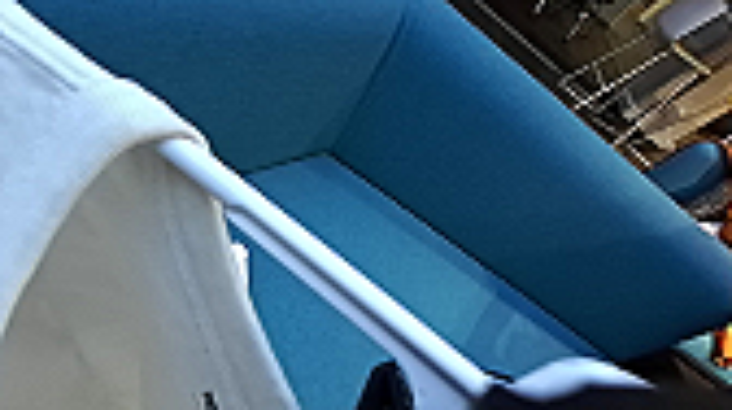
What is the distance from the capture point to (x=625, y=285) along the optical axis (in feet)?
2.646

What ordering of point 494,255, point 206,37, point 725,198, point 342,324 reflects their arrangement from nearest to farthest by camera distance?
point 206,37 → point 342,324 → point 494,255 → point 725,198

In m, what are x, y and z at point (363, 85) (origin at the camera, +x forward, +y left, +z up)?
(0.702, -0.005, 0.235)

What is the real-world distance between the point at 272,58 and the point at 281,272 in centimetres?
31.1

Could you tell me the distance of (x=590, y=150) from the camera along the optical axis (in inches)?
27.93

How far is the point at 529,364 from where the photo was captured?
785mm

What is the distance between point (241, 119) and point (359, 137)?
0.883 feet

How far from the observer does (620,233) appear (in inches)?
29.45

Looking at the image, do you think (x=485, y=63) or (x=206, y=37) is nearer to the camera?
(x=206, y=37)

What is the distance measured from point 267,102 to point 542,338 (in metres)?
0.739

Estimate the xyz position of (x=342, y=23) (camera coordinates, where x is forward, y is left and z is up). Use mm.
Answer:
(556, 27, 274)

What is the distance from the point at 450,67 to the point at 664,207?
0.497m

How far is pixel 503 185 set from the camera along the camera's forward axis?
2.470ft

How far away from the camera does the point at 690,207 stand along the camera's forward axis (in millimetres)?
1332

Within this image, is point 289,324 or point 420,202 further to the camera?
point 420,202

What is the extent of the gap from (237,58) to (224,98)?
5.8 centimetres

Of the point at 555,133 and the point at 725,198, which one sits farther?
the point at 725,198

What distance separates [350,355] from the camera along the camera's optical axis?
1.970ft

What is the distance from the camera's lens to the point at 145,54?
0.398 m

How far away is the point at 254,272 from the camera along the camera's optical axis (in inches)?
23.26

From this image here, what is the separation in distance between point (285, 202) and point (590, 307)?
0.702m

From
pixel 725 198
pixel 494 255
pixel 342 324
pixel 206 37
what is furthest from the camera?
pixel 725 198

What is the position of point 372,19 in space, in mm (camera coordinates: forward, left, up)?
(592, -18, 298)
